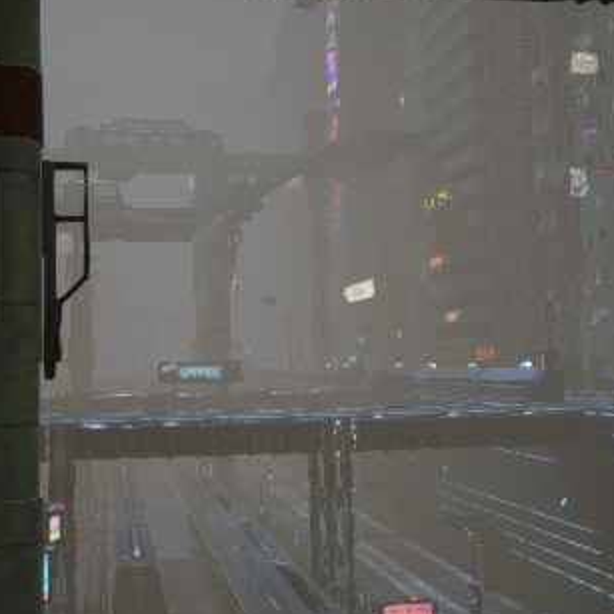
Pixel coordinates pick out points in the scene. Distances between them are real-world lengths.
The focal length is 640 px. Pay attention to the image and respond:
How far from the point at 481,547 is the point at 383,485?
12.1 metres

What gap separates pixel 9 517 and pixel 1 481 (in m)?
0.54

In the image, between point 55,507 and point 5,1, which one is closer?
point 5,1

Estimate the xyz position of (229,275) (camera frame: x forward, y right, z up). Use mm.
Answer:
(68202, -8772, 3279)

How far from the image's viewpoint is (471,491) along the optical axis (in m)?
45.6

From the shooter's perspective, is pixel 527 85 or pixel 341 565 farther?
pixel 527 85

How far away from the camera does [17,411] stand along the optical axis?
348 inches

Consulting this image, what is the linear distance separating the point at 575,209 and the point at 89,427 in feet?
152

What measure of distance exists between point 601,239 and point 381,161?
31.2 meters

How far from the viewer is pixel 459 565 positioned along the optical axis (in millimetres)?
47288

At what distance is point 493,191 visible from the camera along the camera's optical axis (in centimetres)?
6290

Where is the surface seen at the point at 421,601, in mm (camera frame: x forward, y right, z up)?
(27041, 4393, -12091)

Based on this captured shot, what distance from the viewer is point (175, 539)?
55779mm

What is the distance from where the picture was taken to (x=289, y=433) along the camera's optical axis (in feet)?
105

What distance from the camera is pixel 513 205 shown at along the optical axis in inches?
2511

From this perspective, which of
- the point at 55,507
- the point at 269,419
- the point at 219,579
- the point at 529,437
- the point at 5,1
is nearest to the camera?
the point at 5,1

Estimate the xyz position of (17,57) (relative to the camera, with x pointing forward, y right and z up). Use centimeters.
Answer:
(927, -445, 381)

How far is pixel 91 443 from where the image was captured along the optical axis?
28393 millimetres

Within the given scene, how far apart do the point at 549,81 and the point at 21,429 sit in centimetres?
5954

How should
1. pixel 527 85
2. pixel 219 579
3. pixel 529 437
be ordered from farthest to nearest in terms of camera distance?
1. pixel 527 85
2. pixel 219 579
3. pixel 529 437

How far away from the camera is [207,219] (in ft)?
223

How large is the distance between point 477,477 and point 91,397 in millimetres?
33019

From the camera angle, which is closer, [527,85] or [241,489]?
[527,85]
